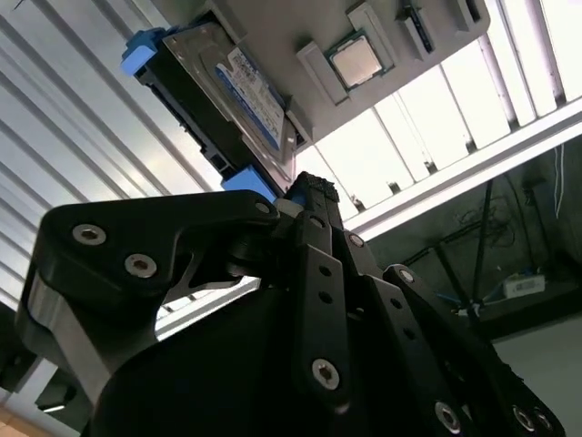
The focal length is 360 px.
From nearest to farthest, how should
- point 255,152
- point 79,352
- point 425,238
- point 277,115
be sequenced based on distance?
point 79,352 → point 255,152 → point 277,115 → point 425,238

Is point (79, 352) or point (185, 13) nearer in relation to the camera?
point (79, 352)

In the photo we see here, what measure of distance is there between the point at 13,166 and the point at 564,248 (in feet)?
5.64

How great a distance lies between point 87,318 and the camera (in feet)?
0.23

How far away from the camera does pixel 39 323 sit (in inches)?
3.09

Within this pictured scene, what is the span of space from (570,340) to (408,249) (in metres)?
0.83

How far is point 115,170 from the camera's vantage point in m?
0.36

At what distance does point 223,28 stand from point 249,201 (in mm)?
195

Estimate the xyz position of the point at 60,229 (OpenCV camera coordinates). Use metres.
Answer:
(-0.045, 0.003, 0.071)

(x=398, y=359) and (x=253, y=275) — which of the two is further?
(x=253, y=275)

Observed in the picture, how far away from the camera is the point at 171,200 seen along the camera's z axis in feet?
0.31

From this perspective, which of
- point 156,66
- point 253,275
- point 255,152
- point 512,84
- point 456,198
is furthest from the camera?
point 456,198

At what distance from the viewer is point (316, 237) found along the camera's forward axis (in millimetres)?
112

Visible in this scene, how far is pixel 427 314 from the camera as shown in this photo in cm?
10.5

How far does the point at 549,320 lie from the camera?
1592mm

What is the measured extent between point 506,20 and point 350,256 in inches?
11.13

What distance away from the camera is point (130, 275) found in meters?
0.07

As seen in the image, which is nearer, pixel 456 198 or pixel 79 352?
pixel 79 352

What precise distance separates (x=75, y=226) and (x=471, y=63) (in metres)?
0.33

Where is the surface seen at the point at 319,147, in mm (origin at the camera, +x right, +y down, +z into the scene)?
(29, -66, 345)

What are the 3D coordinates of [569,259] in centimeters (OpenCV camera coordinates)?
(112.1, 16.9, 142.6)

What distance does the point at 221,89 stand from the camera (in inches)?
7.22

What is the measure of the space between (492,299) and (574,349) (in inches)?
14.29
